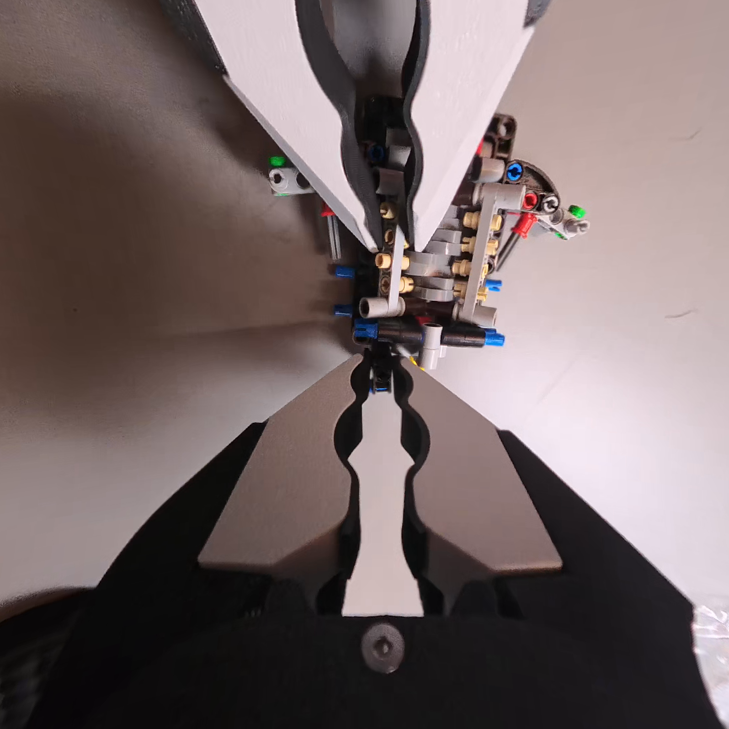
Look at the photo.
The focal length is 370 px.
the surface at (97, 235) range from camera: 15.4 cm.
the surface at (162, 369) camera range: 17.1 cm.
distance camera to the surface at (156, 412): 17.7 cm.
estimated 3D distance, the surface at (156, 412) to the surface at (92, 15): 14.3 cm.
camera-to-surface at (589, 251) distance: 16.5 cm.
